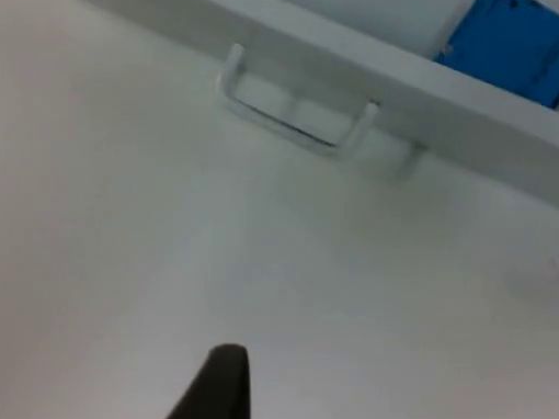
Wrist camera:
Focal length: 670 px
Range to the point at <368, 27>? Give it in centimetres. I'd estimate 33.3 centimeters.
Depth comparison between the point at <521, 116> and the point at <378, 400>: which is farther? The point at <378, 400> lies farther out.
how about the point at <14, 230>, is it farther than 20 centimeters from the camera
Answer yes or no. yes
